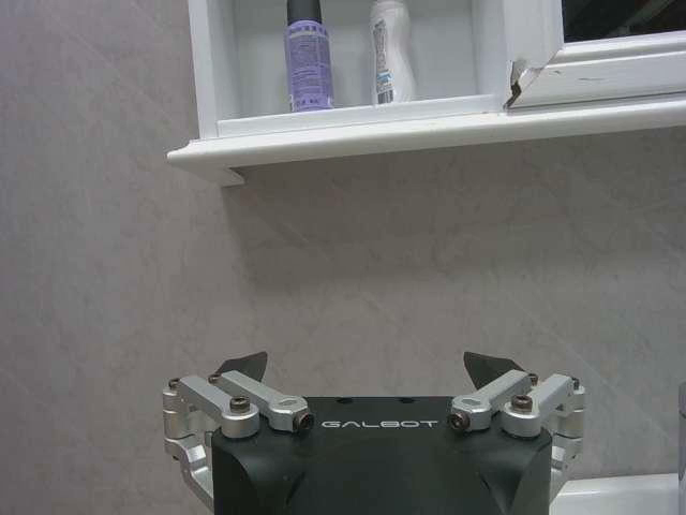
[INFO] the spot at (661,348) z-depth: 0.473 m
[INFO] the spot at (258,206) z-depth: 0.491 m
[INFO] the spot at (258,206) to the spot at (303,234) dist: 0.062 m
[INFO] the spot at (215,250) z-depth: 0.495 m
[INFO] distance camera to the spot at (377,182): 0.483 m
